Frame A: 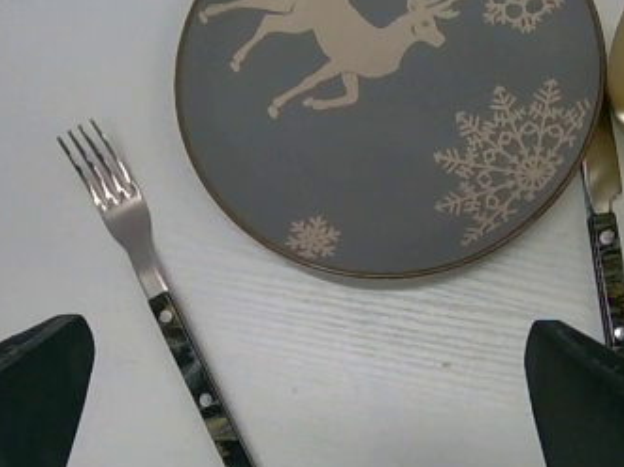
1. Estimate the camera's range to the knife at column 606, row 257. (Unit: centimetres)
Approximately 34.4 centimeters
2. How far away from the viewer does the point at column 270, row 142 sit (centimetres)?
Approximately 37.9 centimeters
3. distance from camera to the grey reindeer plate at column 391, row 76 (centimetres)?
Approximately 38.0 centimeters
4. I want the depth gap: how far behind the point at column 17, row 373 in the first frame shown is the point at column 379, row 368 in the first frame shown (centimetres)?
Approximately 23.9 centimeters
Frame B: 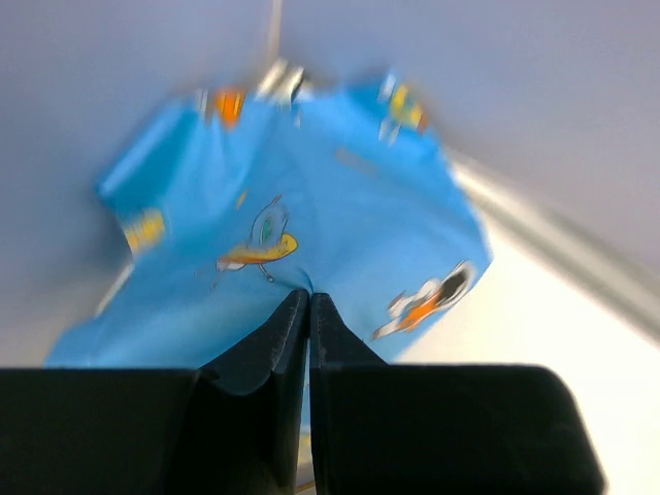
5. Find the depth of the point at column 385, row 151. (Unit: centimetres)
Approximately 30.4 centimeters
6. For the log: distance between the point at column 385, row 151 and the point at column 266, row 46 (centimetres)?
Approximately 11.5 centimeters
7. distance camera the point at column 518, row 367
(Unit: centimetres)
Approximately 3.5 centimeters
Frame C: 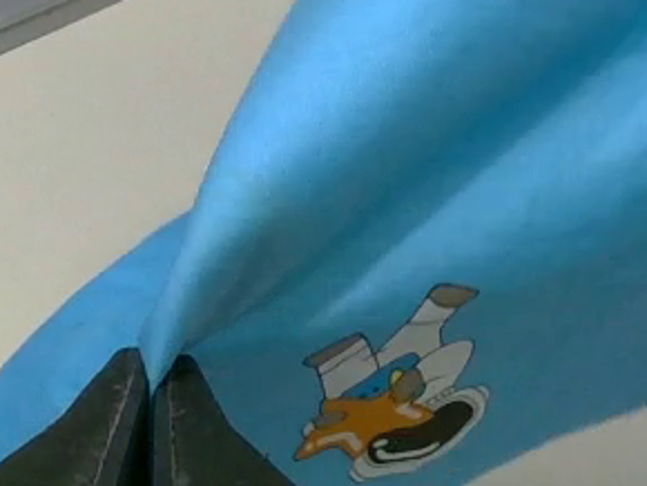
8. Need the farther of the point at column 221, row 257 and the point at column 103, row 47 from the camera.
The point at column 103, row 47
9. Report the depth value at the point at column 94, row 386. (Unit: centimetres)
Approximately 11.8 centimeters
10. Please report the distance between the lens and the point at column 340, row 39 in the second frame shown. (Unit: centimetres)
Approximately 28.2 centimeters
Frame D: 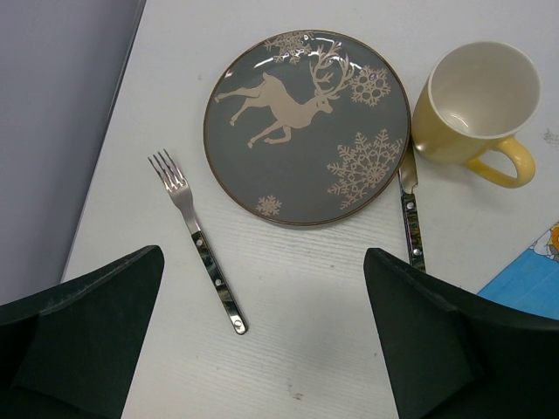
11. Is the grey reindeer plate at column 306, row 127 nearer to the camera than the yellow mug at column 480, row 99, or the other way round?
The yellow mug
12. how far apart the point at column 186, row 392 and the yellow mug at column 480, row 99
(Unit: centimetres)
Approximately 39.4 centimeters
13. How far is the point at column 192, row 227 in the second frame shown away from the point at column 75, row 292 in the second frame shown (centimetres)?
Approximately 8.2 centimeters
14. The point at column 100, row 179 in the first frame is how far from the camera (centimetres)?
Approximately 39.9 centimeters
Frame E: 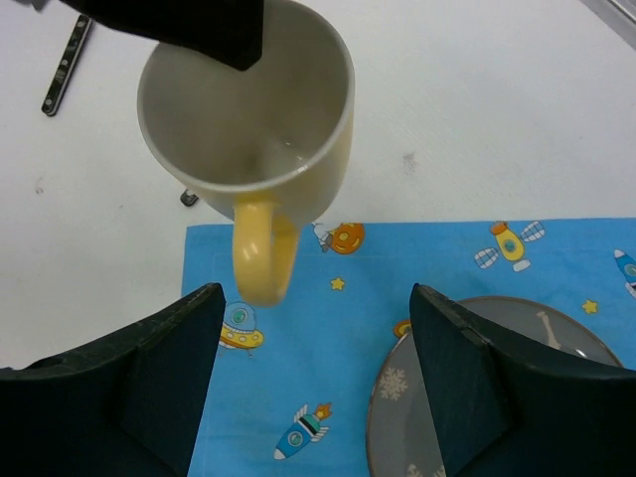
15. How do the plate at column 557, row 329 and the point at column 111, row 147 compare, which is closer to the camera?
The plate at column 557, row 329
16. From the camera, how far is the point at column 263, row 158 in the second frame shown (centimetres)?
Approximately 29.7 centimeters
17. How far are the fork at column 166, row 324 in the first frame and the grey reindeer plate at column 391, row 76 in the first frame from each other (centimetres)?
Approximately 17.0 centimeters
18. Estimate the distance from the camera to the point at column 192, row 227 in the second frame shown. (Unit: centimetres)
Approximately 27.3 centimeters
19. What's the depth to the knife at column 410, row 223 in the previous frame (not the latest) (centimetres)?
Approximately 33.3 centimeters
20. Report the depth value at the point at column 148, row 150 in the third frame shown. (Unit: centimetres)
Approximately 74.2 centimeters
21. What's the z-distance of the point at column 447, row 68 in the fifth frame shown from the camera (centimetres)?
Approximately 38.9 centimeters
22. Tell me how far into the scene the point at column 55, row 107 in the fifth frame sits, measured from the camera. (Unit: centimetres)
Approximately 38.7 centimeters
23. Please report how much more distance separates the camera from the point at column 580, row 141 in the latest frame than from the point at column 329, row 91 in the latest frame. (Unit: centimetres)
Approximately 19.4 centimeters
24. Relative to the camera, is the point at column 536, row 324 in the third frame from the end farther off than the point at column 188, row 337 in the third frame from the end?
Yes
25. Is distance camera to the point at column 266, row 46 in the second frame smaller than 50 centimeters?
Yes
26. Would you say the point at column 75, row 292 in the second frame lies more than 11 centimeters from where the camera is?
Yes
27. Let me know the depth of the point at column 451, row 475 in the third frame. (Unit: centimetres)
Approximately 23.3 centimeters
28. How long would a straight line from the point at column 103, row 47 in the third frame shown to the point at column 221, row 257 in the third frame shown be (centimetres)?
Approximately 72.1 centimeters
